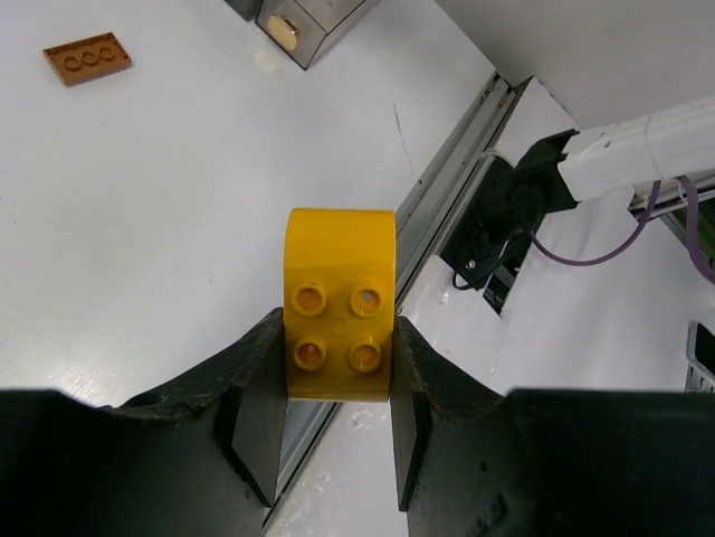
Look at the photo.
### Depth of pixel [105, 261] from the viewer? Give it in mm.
376 millimeters.

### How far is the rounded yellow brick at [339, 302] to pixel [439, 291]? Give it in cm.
41.0 centimeters.

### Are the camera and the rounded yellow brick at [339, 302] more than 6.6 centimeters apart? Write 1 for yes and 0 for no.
1

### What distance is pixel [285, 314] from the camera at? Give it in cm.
12.9 centimeters.

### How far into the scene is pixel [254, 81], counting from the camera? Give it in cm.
48.3 centimeters.

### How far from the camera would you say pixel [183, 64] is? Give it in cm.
45.0 centimeters.

